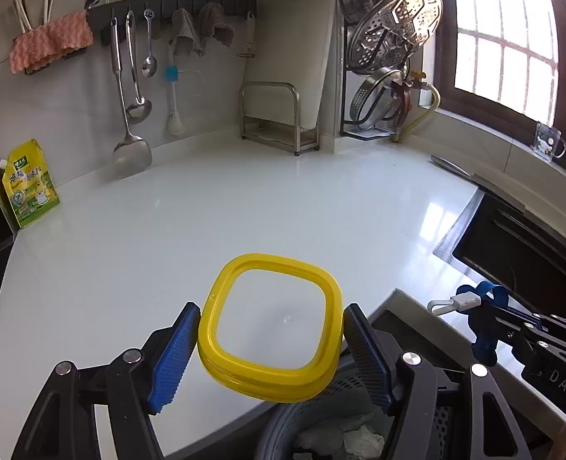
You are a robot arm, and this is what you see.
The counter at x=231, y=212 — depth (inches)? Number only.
14.6
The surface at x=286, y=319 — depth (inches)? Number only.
8.8
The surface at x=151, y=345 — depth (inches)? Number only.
3.0
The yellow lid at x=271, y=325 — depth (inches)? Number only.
8.5
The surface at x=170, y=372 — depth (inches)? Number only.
2.9
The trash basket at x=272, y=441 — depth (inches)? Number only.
7.0
